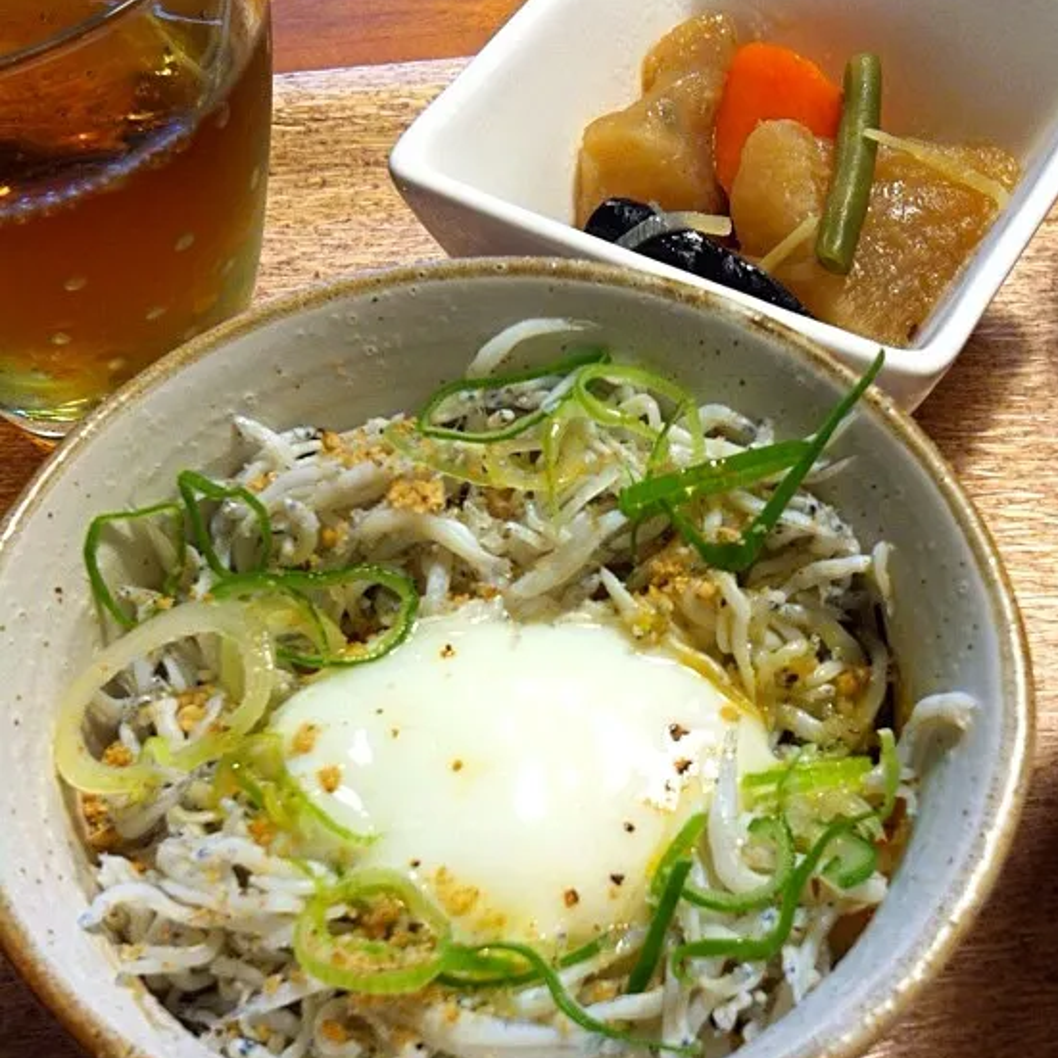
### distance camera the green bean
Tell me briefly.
12.8 inches, roughly.

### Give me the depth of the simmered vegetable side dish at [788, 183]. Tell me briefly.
The simmered vegetable side dish at [788, 183] sits about 12.6 inches away.

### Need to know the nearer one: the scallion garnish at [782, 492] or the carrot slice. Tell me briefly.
The nearer one is the scallion garnish.

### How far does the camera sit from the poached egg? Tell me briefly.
Approximately 10.0 inches.

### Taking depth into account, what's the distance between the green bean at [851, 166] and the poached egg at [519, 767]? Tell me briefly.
Looks like 4.9 inches.

